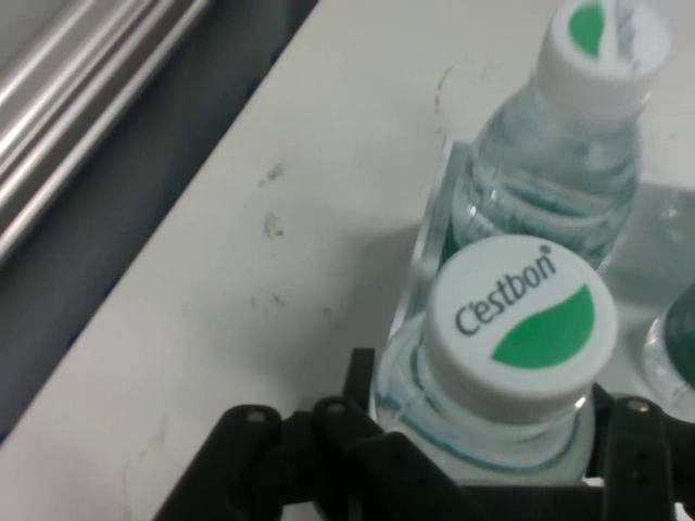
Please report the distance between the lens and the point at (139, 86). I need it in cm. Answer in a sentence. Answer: The estimated depth of the point at (139, 86) from the camera is 52.5 centimetres.
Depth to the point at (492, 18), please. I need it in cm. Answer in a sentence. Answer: The camera sees the point at (492, 18) at a depth of 43.1 centimetres.
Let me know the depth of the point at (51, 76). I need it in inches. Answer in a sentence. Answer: The point at (51, 76) sits 18.7 inches from the camera.
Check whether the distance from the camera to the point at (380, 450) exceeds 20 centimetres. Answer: no
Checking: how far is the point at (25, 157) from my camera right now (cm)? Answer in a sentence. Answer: From the lens, the point at (25, 157) is about 45.5 centimetres away.
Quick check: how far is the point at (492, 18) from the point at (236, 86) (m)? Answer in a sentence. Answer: The actual distance between the point at (492, 18) and the point at (236, 86) is close to 0.410 metres.
